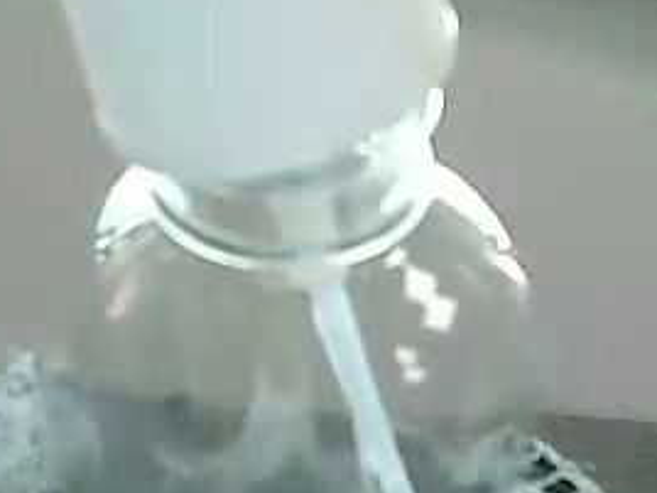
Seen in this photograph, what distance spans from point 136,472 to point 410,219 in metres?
0.037

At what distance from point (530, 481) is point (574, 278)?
2.020 feet

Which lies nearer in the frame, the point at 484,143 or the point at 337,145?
the point at 337,145

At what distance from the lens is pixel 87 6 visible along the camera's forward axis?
7.9cm

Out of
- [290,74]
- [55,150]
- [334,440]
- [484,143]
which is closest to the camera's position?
[290,74]

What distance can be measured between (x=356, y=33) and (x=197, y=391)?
0.126 feet

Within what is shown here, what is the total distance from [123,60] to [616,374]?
71.3cm

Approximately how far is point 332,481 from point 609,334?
0.665 m

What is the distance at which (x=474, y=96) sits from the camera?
2.081 ft

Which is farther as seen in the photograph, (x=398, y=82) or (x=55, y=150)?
(x=55, y=150)

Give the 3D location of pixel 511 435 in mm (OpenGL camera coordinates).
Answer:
(17, -18, -106)

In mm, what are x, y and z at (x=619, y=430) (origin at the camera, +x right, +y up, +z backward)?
(187, -120, -754)

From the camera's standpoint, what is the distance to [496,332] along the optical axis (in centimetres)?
10.4

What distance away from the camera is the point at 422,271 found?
0.099 meters

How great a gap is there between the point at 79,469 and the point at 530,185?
0.582m

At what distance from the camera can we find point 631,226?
2.333 feet

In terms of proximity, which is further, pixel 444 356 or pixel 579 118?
pixel 579 118

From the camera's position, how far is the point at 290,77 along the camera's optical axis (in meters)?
0.079

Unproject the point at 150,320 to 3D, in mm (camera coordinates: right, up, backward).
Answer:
(-16, -7, -101)

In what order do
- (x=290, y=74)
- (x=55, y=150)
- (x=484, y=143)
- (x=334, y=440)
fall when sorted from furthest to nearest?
(x=484, y=143) → (x=55, y=150) → (x=334, y=440) → (x=290, y=74)

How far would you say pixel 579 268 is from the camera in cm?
71.1

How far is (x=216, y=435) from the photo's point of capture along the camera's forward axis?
0.102 metres

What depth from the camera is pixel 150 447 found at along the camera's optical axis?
106 mm
